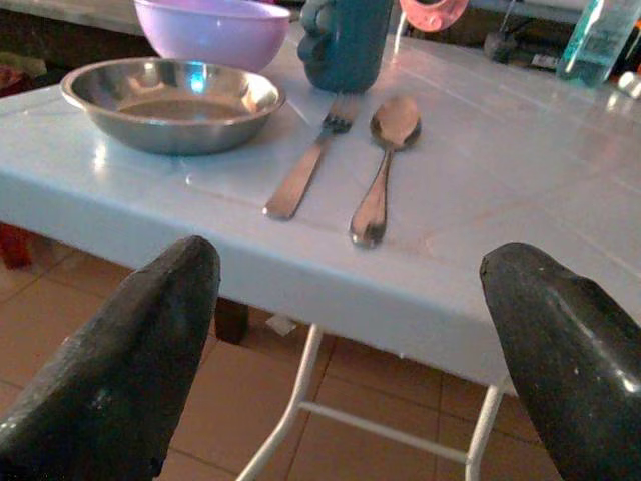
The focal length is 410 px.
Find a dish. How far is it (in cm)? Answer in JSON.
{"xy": [171, 100], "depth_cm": 30.4}
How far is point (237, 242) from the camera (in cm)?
17.9
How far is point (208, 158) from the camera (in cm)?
24.3
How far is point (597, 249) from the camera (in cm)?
21.3
